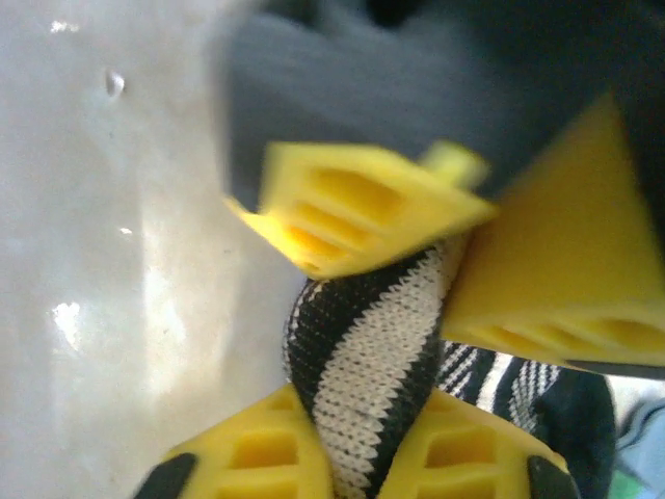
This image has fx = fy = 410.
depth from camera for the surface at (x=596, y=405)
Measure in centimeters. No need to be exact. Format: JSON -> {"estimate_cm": 16}
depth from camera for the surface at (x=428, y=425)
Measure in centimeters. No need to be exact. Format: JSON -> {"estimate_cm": 7}
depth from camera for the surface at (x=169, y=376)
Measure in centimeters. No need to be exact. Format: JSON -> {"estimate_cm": 9}
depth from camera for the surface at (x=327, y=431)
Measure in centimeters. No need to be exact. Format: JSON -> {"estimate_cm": 7}
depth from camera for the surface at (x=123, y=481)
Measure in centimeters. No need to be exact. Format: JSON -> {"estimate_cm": 8}
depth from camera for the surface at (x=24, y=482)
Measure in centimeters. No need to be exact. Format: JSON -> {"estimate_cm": 7}
